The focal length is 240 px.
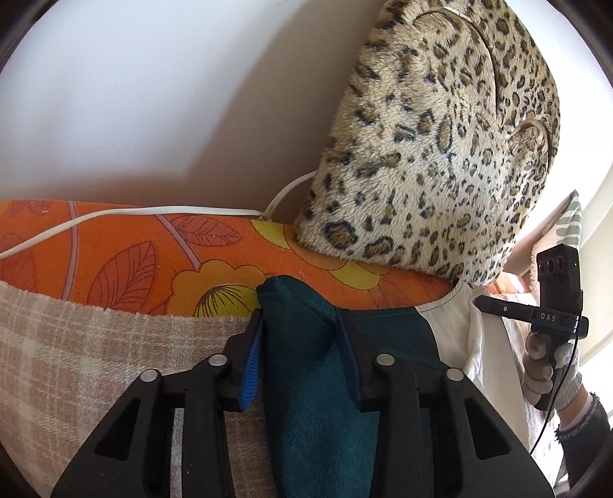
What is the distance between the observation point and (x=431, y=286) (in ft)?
0.708

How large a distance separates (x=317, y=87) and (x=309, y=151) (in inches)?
2.78

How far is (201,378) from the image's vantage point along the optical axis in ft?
0.217

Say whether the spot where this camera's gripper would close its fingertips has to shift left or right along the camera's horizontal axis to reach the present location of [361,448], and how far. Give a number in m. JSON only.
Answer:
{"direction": "right", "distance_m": 0.029}

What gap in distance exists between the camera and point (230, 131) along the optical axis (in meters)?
0.203

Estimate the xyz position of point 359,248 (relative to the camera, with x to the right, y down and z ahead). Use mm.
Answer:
(44, -5, 178)

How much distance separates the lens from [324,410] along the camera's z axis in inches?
3.60

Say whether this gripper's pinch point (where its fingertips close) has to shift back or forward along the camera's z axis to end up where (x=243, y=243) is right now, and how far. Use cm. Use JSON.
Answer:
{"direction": "forward", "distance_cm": 2.9}

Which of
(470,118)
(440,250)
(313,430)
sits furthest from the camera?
(440,250)

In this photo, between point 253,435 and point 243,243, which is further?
point 243,243

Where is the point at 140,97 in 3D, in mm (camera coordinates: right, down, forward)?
(-153, -148, 145)

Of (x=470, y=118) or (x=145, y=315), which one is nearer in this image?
(x=145, y=315)

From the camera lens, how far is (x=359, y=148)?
143 millimetres

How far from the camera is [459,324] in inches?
7.49

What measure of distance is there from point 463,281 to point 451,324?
0.074 meters

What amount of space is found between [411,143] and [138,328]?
213mm

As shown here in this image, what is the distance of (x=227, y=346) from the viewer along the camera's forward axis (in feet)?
0.282

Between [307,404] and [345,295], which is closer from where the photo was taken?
[307,404]

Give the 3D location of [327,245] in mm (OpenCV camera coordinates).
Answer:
(18, -6, 173)

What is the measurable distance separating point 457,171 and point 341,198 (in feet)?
0.401

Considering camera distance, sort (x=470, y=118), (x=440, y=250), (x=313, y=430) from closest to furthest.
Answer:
(x=313, y=430) < (x=470, y=118) < (x=440, y=250)

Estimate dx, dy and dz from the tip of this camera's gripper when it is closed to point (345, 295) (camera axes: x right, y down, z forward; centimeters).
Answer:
(3.1, -0.6, 3.5)

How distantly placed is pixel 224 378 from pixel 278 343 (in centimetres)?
3.8

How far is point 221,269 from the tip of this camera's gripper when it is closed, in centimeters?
5.7

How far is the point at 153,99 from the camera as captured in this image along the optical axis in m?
0.152

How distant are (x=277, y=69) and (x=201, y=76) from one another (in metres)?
0.069

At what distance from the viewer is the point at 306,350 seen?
4.12 inches
